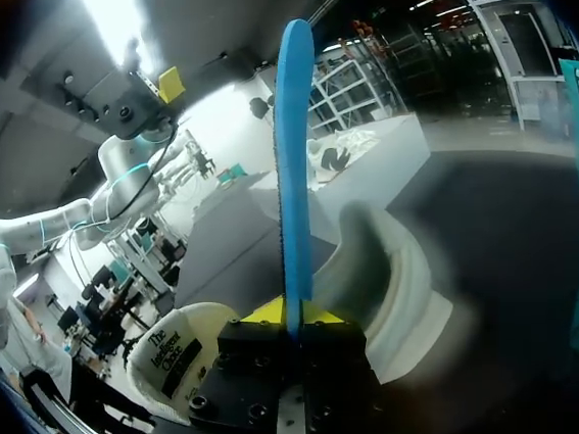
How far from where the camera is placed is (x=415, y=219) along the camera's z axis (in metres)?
0.26

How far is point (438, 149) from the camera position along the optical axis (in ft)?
6.19

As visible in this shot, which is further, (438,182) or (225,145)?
(225,145)

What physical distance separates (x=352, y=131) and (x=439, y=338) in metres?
0.43

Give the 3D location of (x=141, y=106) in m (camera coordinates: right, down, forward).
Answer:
(-0.212, -0.158, 0.225)

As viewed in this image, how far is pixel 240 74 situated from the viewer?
4.10 m

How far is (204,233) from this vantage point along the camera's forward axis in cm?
102.1

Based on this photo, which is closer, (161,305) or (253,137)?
(161,305)

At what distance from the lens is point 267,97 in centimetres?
443.1

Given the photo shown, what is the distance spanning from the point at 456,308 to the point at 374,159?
23.5cm

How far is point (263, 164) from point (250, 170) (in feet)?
1.05

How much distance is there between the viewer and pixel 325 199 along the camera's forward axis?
0.28 m

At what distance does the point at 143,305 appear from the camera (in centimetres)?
329.4

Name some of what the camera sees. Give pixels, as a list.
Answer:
- shoe (384, 282)

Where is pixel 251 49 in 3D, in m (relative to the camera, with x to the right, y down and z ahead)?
(-0.907, -3.902, 3.860)

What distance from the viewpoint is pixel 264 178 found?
62.1 cm

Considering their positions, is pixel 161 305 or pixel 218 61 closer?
pixel 161 305

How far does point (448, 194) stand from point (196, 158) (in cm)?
163.0
